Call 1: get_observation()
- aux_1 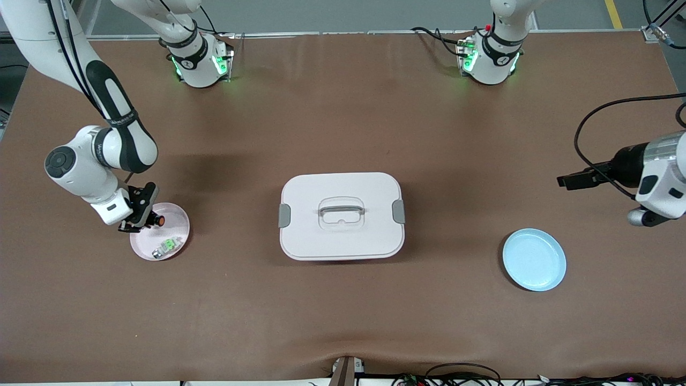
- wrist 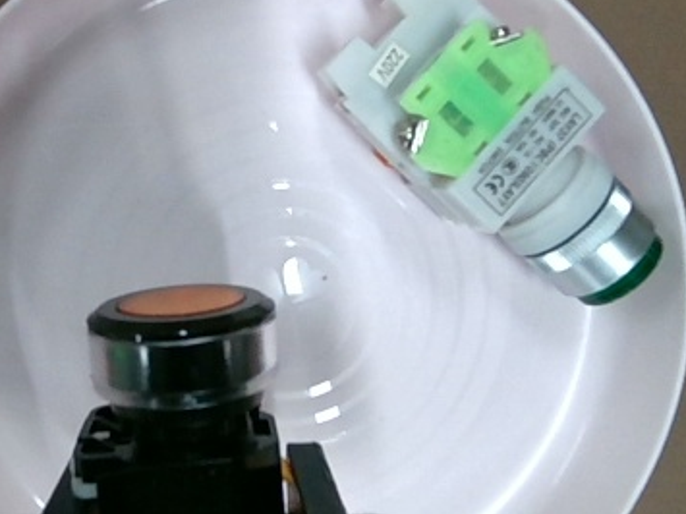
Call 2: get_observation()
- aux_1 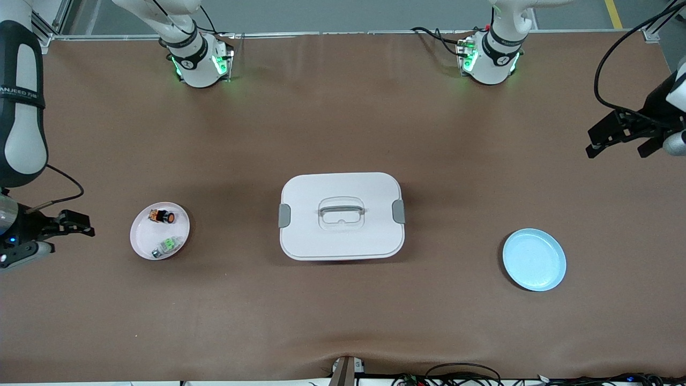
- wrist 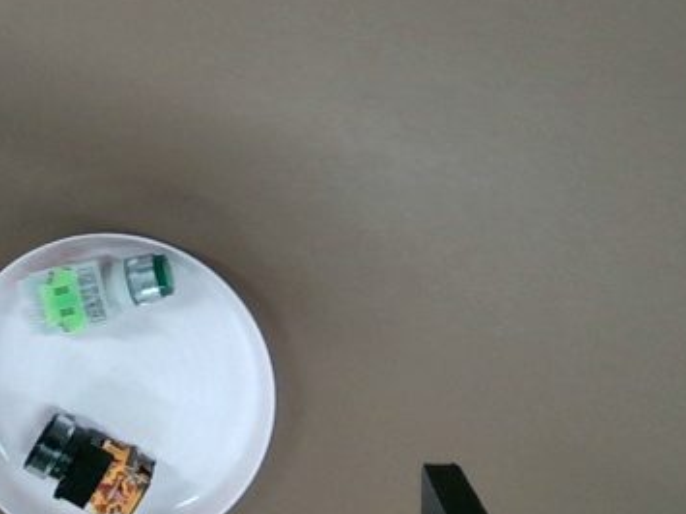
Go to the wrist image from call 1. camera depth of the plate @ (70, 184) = 0.165 m
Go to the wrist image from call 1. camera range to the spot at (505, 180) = 0.160 m
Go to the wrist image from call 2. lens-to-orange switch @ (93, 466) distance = 0.404 m
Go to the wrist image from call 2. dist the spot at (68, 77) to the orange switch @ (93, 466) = 0.216 m
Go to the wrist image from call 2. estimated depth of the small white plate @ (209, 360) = 0.428 m
